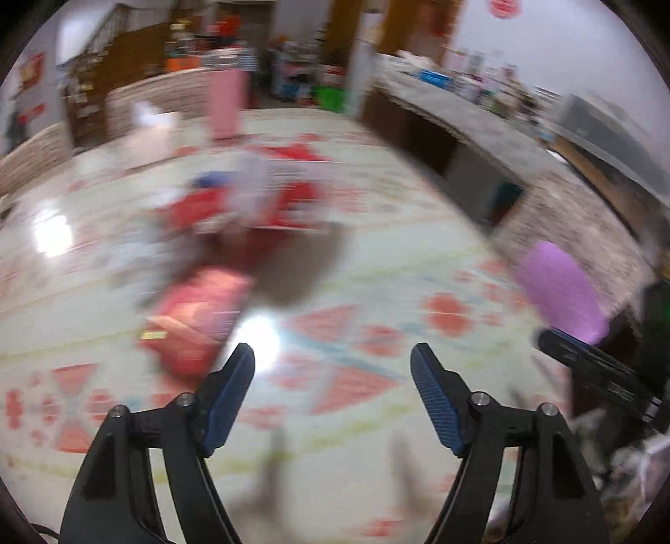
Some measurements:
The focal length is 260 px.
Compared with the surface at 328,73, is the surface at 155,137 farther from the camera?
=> No.
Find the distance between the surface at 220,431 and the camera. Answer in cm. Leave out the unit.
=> 6.7
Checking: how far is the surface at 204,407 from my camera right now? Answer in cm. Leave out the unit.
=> 6.7
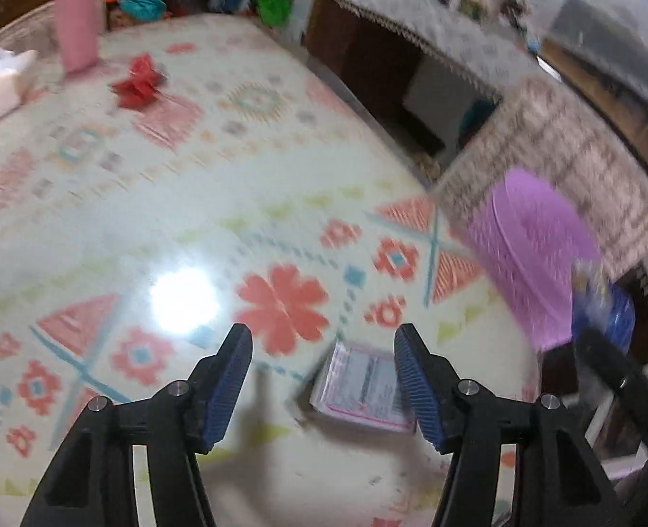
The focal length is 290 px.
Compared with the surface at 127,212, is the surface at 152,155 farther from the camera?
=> Yes.
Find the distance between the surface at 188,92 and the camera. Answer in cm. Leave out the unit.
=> 25.1
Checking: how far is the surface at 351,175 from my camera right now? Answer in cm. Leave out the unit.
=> 22.9
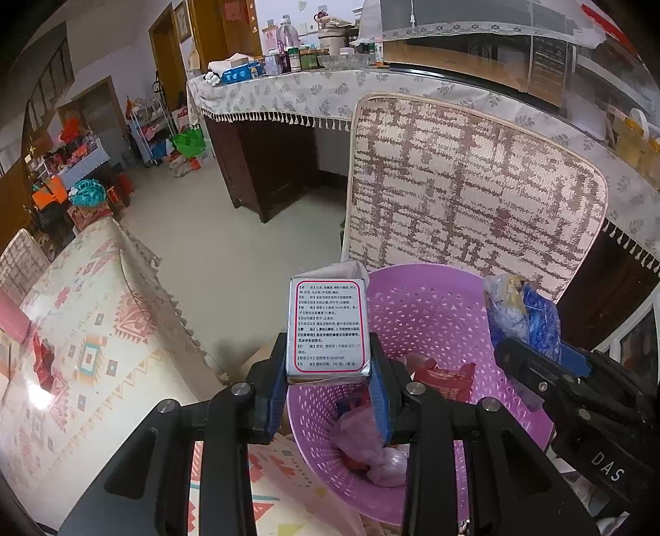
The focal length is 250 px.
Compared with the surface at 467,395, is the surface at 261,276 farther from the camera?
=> Yes.
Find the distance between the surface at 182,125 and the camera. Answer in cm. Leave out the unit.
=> 244.8
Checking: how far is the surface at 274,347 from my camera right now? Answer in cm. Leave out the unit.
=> 10.1
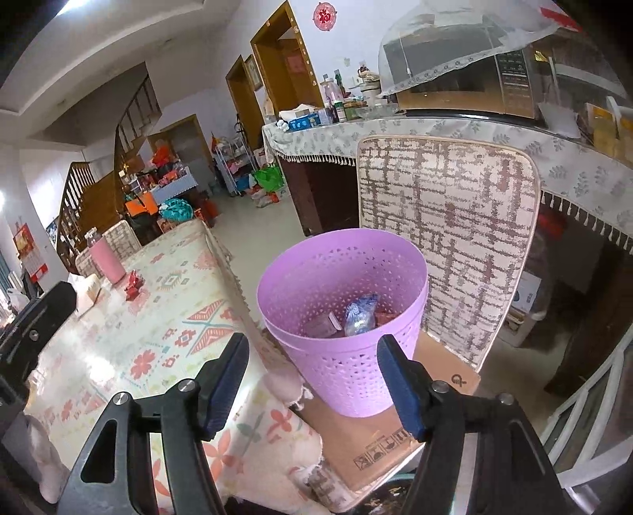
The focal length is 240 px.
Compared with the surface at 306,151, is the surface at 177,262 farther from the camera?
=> No.
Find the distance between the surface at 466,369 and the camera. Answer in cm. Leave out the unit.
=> 36.5
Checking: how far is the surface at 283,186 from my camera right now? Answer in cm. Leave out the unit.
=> 313.9
